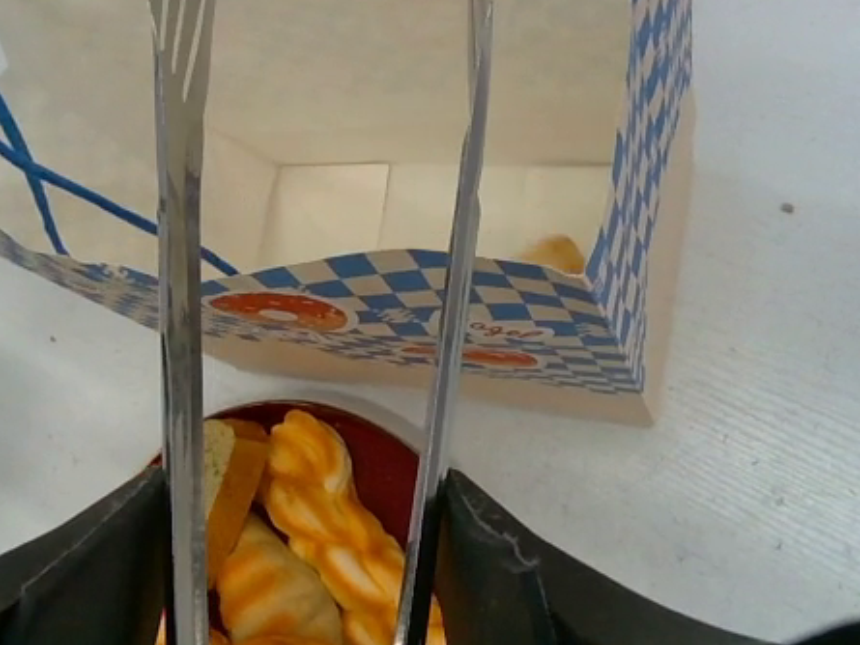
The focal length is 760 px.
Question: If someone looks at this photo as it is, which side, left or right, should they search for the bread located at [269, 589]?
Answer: Left.

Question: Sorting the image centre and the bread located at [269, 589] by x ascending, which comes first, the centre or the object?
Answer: The object.

